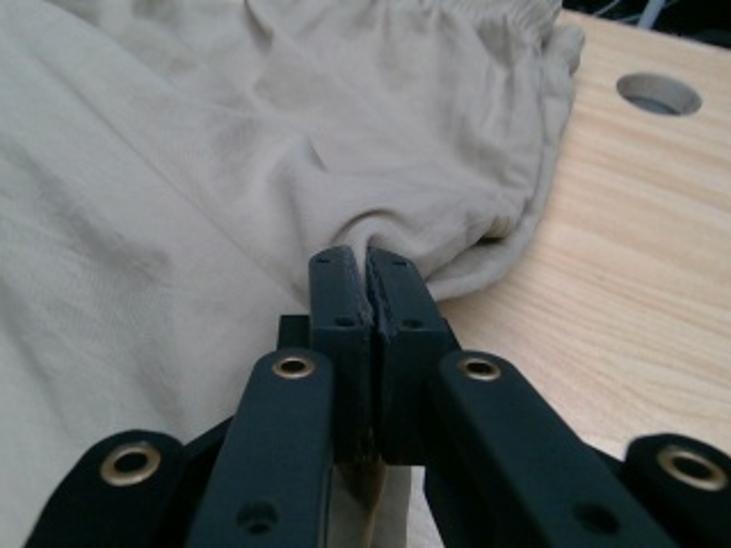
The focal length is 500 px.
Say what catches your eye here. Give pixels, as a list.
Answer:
- elastic waistband (519, 12)

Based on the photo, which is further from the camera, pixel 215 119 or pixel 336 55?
pixel 336 55

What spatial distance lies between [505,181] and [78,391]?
193 millimetres

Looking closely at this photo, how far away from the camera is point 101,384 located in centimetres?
12.4

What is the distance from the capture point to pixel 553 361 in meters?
0.204

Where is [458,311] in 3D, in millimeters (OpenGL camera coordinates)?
(39, -16, -216)

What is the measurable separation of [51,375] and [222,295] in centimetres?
5.6

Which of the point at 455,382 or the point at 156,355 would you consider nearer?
the point at 455,382

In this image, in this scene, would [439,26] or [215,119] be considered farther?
[439,26]

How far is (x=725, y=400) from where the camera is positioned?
20.0 cm

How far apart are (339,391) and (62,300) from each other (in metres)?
0.097

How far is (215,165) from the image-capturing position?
164 mm

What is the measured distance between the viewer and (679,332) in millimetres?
218

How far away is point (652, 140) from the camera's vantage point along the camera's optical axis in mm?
303

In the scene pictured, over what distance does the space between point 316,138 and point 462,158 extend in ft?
0.231

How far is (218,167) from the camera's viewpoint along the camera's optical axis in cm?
16.4

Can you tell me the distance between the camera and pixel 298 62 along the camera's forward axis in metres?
0.267

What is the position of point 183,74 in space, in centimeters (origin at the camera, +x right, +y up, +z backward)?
(-9.4, 10.3, -24.7)
